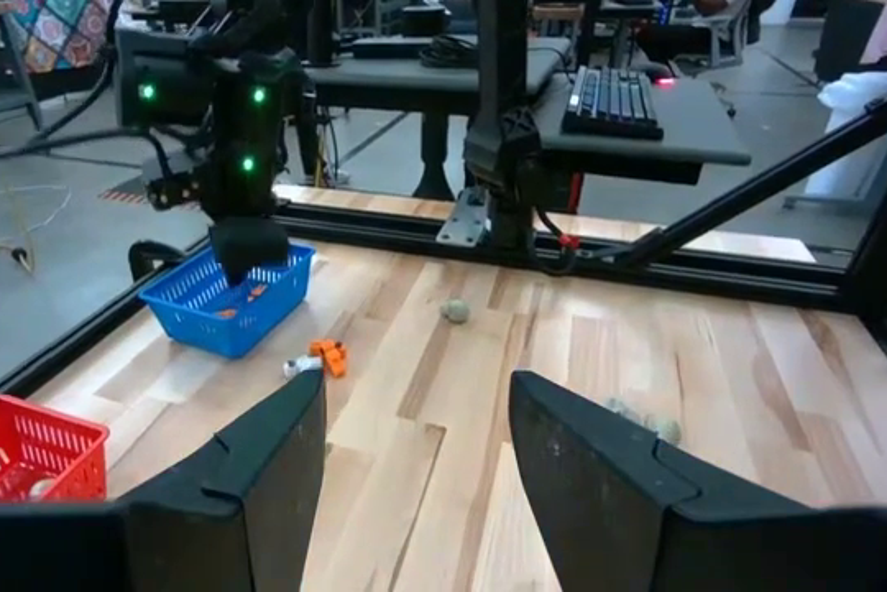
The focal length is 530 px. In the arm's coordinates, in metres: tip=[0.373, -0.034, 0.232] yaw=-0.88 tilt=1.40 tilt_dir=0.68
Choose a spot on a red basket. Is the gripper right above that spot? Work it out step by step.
Red basket: at (13, 444)
Where the gripper would land: below the image
Error right in the image: about -0.275 m
Error up in the image: about 0.204 m
Image right, in the arm's axes = (cos(yaw), sin(yaw)) = (cos(-0.88), sin(-0.88)) = (0.637, -0.771)
Image up, in the arm's axes = (-sin(yaw), cos(yaw)) = (0.771, 0.637)
Move = error right * image right + error up * image up = -0.275 * (0.637, -0.771) + 0.204 * (0.771, 0.637) = (-0.018, 0.342) m
Target = tip + move = (0.373, -0.034) + (-0.018, 0.342) = (0.355, 0.308) m
Length of the move = sqrt((-0.018)^2 + 0.342^2) = 0.342 m
Lined up (within 0.02 m)? 0.342 >= 0.02, so no
